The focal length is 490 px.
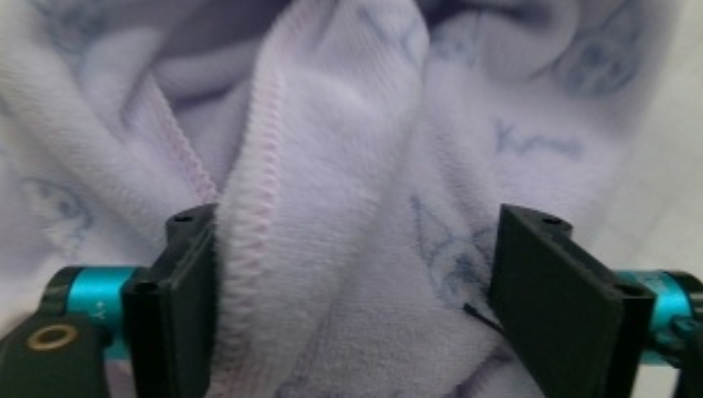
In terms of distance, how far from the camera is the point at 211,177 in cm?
10.4

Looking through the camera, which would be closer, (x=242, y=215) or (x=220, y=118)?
(x=242, y=215)

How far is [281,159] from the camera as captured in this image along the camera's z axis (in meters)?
0.085

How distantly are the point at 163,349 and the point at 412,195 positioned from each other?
55 mm

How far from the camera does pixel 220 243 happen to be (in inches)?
3.24

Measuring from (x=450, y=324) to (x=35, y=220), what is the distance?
0.300 ft

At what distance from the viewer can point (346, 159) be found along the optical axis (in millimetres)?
87

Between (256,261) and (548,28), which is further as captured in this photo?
(548,28)

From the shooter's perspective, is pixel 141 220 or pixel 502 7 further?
pixel 502 7

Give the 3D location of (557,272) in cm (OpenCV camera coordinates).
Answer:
(3.0, 1.1, 7.5)

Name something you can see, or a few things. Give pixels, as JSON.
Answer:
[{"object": "towel", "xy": [344, 286]}]

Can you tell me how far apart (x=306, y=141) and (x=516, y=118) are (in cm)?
5.4

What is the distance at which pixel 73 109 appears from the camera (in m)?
0.097

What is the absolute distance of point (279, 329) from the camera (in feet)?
0.266

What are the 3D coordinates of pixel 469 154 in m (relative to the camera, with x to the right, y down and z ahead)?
(0.024, -0.009, 0.104)

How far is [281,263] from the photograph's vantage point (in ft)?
0.263

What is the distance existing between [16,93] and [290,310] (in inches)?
2.83

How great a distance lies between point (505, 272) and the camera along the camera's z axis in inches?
3.54
